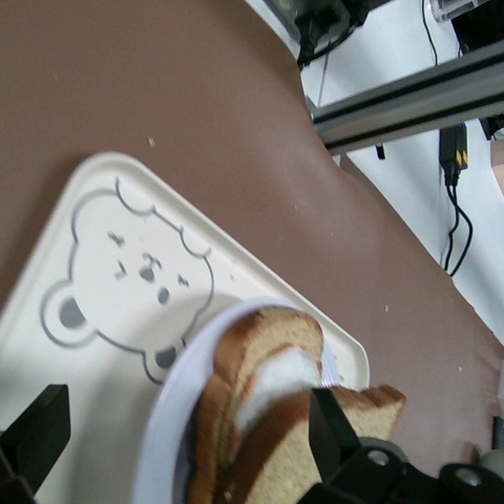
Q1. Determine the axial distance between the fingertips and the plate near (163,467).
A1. about 57 millimetres

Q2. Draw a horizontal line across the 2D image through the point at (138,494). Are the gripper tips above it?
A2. yes

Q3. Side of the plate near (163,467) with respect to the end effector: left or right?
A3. left

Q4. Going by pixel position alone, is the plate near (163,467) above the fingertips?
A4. no

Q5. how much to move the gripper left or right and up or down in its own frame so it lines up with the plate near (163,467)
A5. left by 20 millimetres, down by 61 millimetres

